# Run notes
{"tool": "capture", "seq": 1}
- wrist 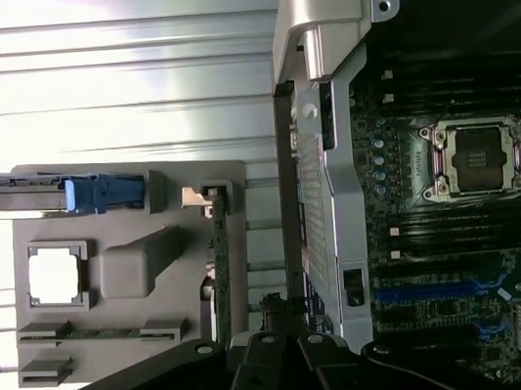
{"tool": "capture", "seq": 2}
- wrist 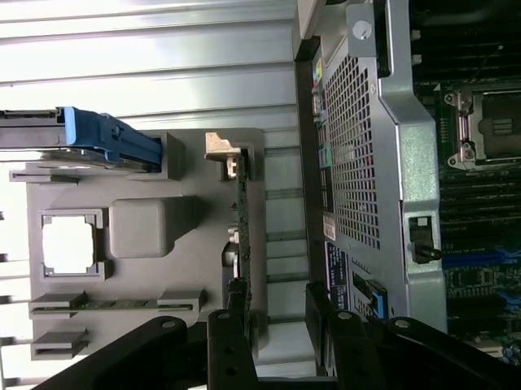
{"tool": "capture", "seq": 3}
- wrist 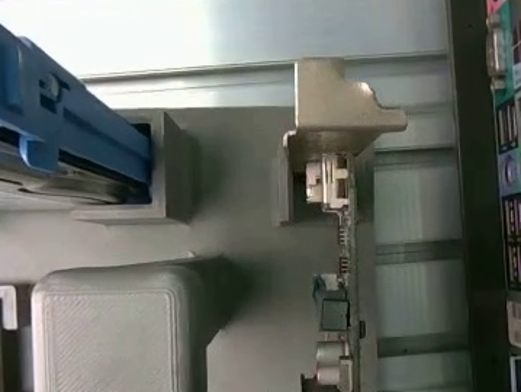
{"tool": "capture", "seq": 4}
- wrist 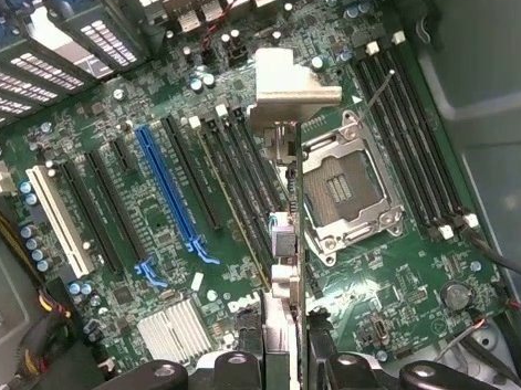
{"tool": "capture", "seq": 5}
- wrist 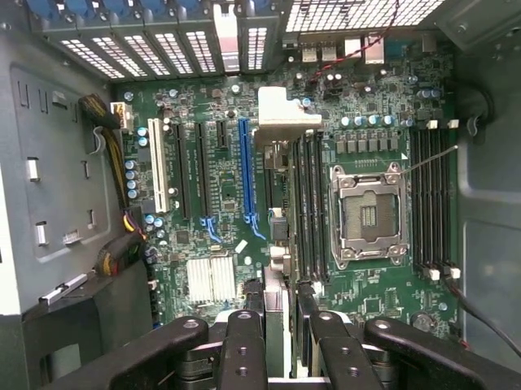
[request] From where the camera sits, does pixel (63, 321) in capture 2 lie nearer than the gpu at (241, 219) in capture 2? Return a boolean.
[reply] False
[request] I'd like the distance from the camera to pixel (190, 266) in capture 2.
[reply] 29.6 cm
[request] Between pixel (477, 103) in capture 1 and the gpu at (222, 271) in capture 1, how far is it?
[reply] 27.1 cm
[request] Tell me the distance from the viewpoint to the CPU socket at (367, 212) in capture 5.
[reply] 31.1 cm
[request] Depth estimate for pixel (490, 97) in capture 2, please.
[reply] 27.9 cm
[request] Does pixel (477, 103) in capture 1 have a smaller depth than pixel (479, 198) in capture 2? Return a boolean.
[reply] False
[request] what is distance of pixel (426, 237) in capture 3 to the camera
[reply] 23.9 cm
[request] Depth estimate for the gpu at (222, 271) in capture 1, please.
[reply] 30.6 cm
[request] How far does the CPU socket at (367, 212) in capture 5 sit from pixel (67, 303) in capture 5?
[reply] 25.6 cm
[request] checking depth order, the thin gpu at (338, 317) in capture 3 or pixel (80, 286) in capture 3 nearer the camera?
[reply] Pixel (80, 286) in capture 3
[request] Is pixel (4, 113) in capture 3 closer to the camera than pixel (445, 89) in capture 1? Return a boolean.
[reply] True
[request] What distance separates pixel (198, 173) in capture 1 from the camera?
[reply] 36.0 cm
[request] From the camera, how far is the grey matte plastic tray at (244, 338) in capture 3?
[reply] 23.5 cm
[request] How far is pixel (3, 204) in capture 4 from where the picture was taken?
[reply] 31.4 cm
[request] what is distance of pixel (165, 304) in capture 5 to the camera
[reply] 31.3 cm
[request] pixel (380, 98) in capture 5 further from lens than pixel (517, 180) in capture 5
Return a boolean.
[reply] True
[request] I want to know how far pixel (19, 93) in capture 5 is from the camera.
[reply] 17.7 cm
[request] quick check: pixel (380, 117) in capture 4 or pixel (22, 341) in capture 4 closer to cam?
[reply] Pixel (22, 341) in capture 4
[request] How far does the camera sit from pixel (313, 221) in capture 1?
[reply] 27.0 cm
